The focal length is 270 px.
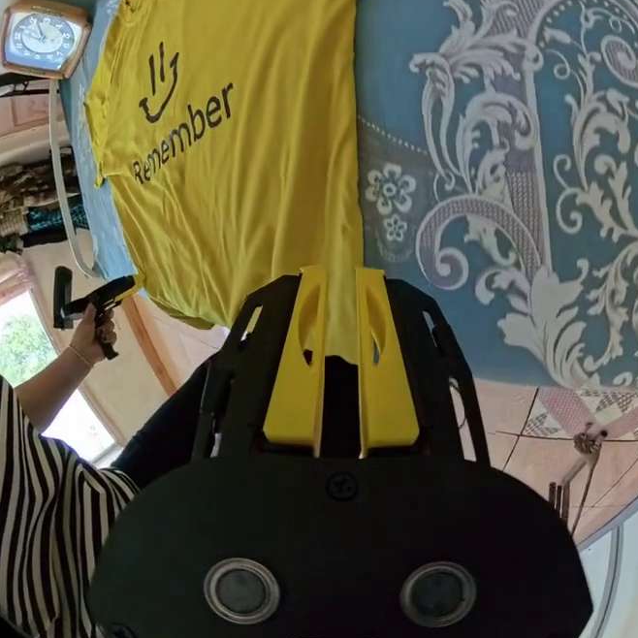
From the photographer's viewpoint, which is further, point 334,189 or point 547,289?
point 334,189

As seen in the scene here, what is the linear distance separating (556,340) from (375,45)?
24.5cm

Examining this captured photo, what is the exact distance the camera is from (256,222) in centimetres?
25.5

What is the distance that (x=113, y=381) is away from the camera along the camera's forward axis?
2785 millimetres

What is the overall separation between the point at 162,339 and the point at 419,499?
337.5 cm

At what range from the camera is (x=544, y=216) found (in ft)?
0.39

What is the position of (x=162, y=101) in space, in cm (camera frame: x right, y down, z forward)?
(-22.3, -28.1, 25.7)

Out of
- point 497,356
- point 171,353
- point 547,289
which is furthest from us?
point 171,353

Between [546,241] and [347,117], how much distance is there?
160 mm

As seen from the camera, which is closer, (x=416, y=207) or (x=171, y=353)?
(x=416, y=207)

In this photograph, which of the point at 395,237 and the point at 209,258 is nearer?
the point at 395,237

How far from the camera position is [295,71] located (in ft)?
0.51

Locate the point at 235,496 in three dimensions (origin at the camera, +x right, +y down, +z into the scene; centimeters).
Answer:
(-1.7, 3.6, 4.8)

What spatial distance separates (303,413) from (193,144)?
0.33m

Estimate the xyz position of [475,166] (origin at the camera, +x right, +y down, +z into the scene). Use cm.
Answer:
(9.6, -9.1, 13.1)

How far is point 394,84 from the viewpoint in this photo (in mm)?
131

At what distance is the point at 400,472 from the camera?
5.1cm

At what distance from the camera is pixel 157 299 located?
50.6 centimetres

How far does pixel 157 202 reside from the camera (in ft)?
1.19

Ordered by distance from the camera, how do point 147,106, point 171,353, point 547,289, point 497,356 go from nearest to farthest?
1. point 547,289
2. point 497,356
3. point 147,106
4. point 171,353

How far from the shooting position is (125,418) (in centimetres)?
296.7

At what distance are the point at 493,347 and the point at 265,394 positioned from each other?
0.18 meters

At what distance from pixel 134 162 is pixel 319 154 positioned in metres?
0.40
